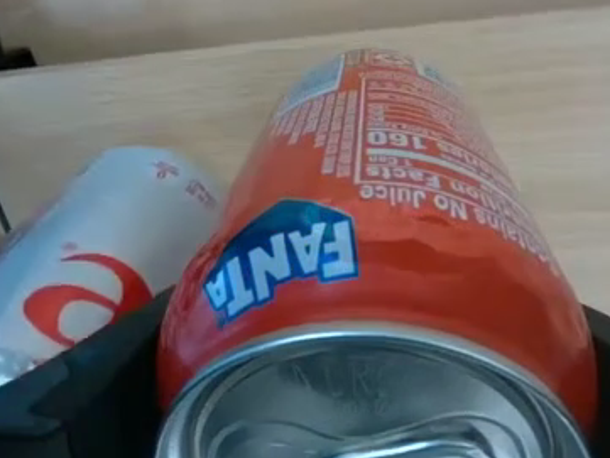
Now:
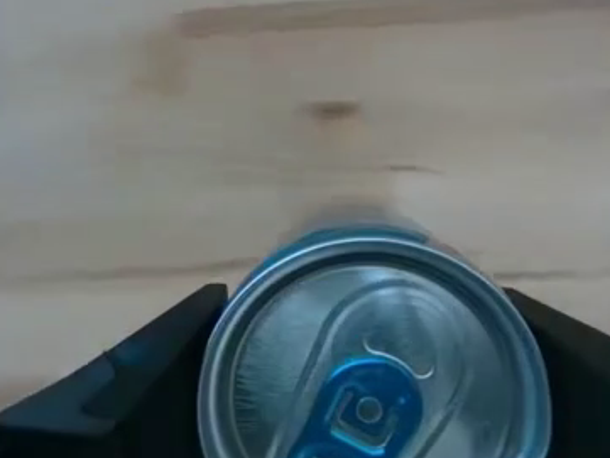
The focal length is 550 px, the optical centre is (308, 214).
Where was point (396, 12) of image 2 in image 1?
out of view
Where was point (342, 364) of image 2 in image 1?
moved
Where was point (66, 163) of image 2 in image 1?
out of view
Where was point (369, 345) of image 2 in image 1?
moved
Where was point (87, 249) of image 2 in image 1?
out of view
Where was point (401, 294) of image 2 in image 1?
moved
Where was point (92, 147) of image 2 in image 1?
out of view
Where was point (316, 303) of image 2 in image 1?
moved
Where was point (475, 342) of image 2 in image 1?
moved
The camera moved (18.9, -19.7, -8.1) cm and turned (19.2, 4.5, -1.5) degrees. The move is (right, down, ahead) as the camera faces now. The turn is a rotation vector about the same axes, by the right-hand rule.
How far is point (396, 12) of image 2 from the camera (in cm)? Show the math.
Match in image 1: out of view, so can't triangulate
Estimated depth ≈ 23.9 cm
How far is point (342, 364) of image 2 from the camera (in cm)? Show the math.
Match in image 1: it moved, so can't triangulate
Estimated depth ≈ 8.1 cm
